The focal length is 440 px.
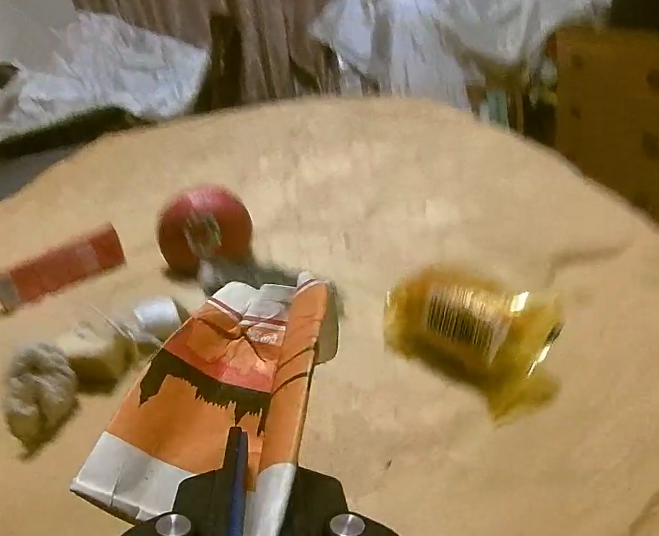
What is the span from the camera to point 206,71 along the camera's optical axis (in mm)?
2031

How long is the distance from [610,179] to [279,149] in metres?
1.159

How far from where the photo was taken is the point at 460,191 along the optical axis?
1.634 feet

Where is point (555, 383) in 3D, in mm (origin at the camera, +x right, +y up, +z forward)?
(128, -59, 216)

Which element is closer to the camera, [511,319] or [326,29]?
[511,319]

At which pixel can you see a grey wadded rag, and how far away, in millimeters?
(41, 393), 204 millimeters

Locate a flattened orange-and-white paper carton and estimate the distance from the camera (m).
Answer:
(216, 398), 0.115 m

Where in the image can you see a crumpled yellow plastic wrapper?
[472, 321]

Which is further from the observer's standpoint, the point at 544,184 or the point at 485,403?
the point at 544,184

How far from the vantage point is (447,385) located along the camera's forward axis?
22.4cm

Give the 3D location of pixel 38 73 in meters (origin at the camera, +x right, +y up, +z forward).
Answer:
(-1.409, 1.058, 1.719)

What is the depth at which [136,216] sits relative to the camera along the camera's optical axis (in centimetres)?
52.5

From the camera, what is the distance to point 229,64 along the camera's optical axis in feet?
7.244

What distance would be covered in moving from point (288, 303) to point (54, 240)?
49.6 cm

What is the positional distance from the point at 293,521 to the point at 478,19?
6.843 feet

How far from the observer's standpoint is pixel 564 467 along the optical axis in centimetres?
16.7

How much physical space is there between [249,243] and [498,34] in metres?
1.867

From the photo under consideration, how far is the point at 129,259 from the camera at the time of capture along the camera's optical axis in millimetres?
392

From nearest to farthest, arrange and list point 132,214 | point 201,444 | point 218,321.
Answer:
point 201,444, point 218,321, point 132,214

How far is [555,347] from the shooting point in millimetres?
243
